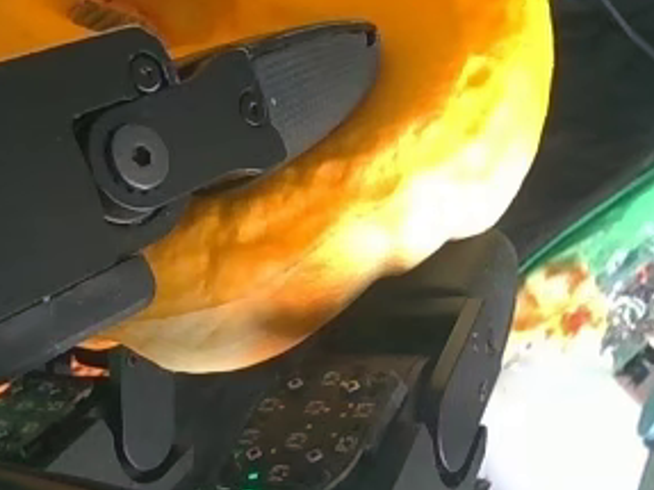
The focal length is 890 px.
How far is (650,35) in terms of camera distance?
3.049ft

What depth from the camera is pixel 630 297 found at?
89.6 cm

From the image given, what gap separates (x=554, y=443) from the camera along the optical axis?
1868mm

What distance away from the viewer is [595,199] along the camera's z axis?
0.878 m

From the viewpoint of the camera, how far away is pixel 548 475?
1.839 metres

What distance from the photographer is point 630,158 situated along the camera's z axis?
2.916 feet

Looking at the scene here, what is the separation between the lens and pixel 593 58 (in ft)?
3.038

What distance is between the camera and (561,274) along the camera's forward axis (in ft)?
2.957

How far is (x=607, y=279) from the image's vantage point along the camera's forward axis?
898 millimetres
